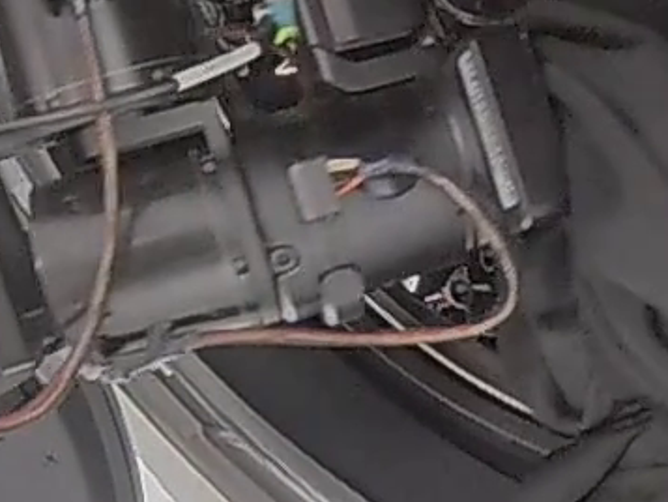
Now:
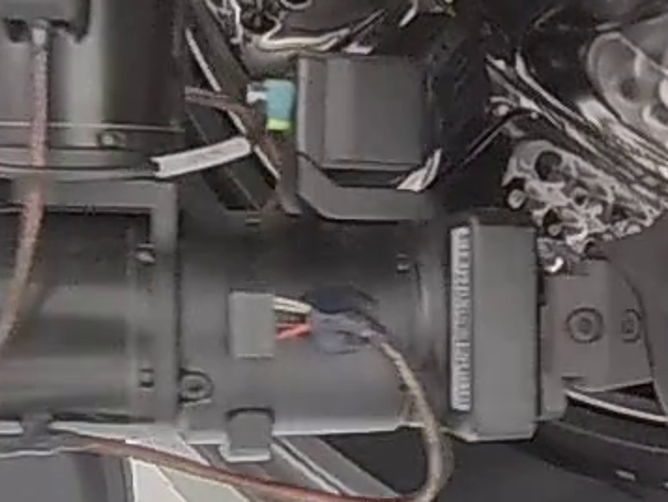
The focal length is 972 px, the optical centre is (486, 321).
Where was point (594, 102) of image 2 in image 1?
hidden
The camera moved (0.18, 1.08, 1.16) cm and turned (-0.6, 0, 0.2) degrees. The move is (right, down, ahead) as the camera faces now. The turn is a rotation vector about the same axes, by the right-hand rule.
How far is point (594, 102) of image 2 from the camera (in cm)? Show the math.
Match in image 1: hidden, so can't triangulate
Depth by eye ≈ 56.4 cm
